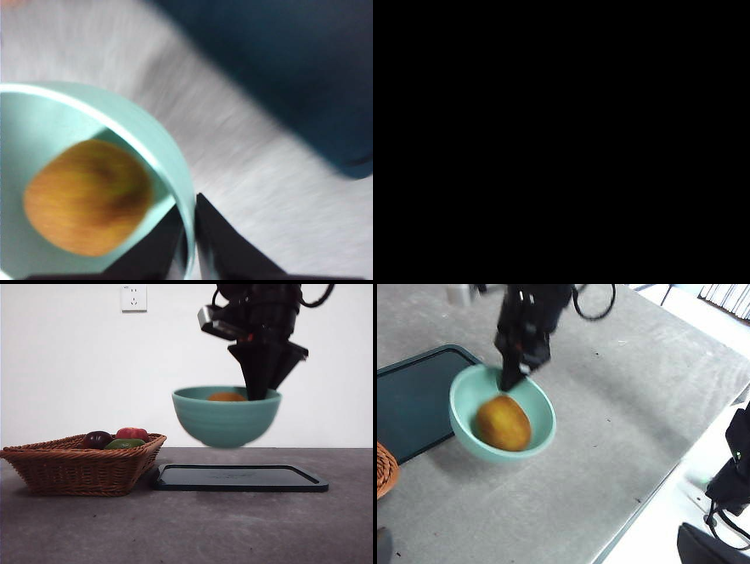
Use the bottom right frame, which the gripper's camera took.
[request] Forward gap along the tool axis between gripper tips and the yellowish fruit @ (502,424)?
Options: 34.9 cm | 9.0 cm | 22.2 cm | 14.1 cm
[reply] 34.9 cm
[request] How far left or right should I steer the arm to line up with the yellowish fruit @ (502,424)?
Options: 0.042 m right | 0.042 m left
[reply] 0.042 m left
